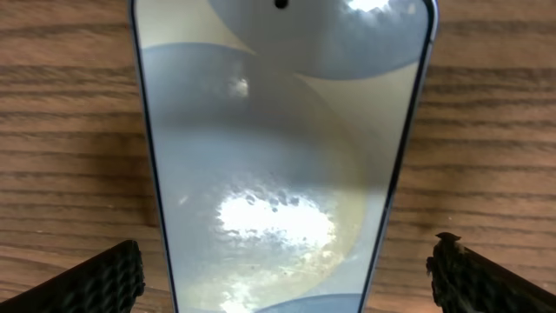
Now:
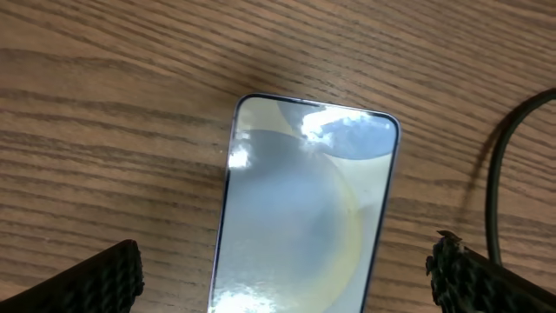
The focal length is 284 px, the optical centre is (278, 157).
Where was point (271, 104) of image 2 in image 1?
out of view
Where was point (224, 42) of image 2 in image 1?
out of view
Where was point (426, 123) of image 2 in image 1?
out of view
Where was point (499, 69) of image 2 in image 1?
out of view
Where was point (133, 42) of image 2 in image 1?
out of view
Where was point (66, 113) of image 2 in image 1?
[67, 18]
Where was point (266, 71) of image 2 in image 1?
out of view
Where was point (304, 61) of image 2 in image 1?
out of view
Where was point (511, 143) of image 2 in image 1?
out of view
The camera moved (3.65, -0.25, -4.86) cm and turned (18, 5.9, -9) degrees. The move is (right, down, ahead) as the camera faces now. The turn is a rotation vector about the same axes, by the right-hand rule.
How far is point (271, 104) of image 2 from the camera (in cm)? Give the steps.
Match in image 1: out of view, so can't triangulate
Depth ≈ 12.6 cm
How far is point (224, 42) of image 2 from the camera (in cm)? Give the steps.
Match in image 1: out of view, so can't triangulate
Depth ≈ 12.7 cm
